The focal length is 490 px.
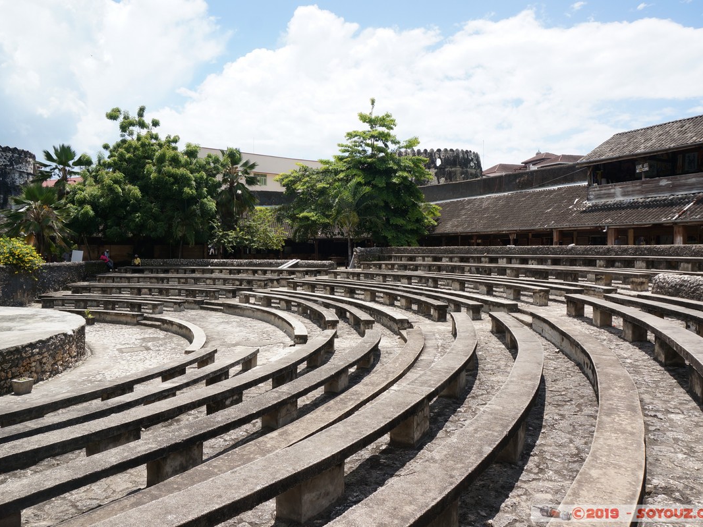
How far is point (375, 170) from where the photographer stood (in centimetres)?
2887

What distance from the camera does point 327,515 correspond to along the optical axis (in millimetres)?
2831

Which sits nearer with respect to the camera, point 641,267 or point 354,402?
point 354,402

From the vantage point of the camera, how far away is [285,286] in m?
19.6

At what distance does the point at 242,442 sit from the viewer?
4.53m

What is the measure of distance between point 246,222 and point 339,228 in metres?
5.97

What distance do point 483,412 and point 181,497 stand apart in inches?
84.8

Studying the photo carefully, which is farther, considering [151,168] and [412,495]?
[151,168]

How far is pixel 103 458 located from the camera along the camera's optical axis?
9.89 ft

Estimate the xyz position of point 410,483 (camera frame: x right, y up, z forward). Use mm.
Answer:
(298, -1111, 2457)

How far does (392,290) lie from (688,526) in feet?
35.6

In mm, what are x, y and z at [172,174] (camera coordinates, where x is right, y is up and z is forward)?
(-10265, 5109, 27489)

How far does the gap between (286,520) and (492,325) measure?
256 inches

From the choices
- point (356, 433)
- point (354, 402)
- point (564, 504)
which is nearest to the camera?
point (564, 504)

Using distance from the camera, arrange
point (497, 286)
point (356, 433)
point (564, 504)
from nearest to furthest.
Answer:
point (564, 504)
point (356, 433)
point (497, 286)

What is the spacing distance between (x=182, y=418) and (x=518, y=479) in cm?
389

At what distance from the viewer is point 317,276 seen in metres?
21.4

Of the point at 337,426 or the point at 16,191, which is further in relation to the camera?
the point at 16,191

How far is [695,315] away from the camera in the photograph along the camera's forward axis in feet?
20.3

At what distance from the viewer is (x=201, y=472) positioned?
2714 millimetres

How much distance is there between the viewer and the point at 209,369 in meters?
6.32

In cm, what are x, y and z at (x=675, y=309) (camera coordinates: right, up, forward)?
(436, -62, 666)

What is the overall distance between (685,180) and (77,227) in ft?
99.1
